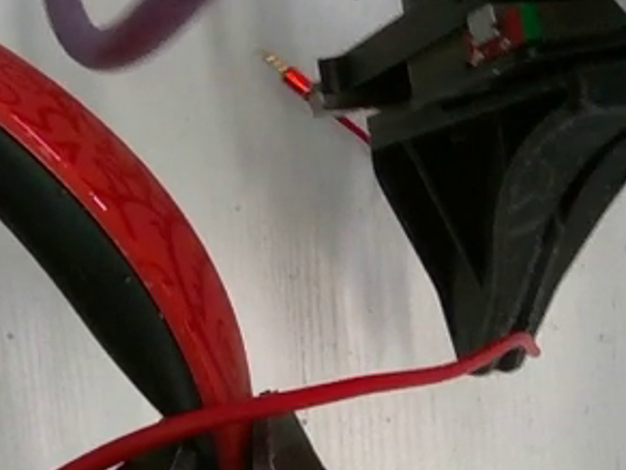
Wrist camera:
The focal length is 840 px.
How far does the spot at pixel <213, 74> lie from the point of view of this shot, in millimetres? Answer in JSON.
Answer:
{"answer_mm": 343}
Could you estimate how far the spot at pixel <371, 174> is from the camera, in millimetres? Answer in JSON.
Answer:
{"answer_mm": 349}
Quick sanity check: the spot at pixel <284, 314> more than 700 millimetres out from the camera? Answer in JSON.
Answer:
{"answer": false}
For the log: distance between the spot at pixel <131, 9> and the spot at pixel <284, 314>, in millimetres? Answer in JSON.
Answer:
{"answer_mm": 133}
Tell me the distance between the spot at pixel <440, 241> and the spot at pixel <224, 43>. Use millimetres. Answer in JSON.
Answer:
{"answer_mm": 136}
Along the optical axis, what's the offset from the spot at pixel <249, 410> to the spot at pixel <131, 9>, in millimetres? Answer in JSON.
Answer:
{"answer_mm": 211}
